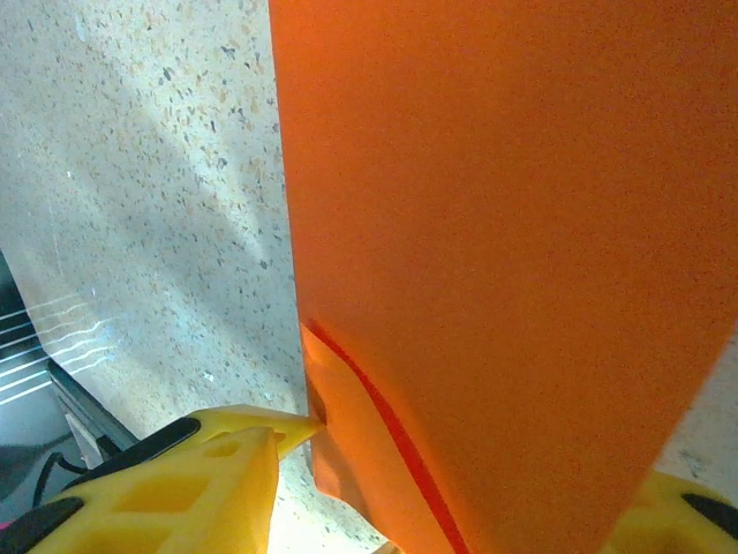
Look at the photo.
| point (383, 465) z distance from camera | 13.5 cm |
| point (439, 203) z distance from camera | 9.6 cm |
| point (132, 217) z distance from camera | 22.3 cm |
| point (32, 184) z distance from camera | 33.4 cm |
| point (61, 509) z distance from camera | 6.1 cm |
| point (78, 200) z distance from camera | 27.2 cm |
